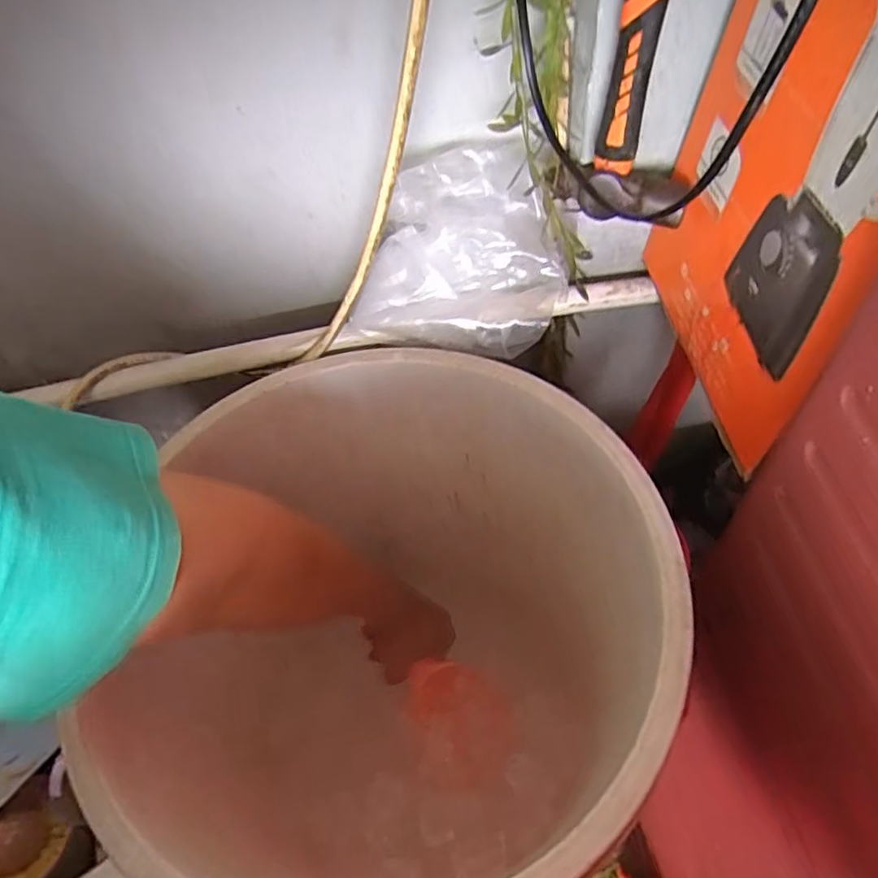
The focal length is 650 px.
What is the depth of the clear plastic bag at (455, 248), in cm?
49.1
